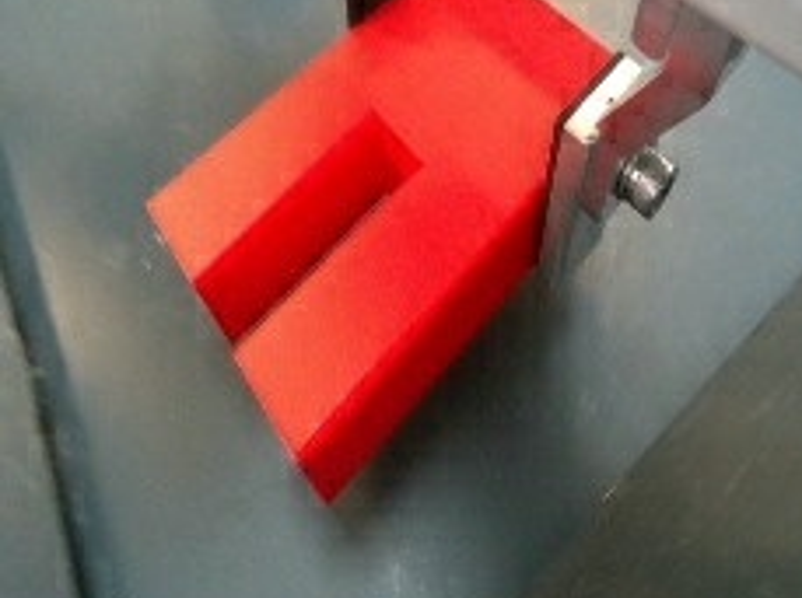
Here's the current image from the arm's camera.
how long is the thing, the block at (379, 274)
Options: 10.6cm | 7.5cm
10.6cm
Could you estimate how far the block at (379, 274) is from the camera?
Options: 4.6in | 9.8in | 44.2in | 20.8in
4.6in
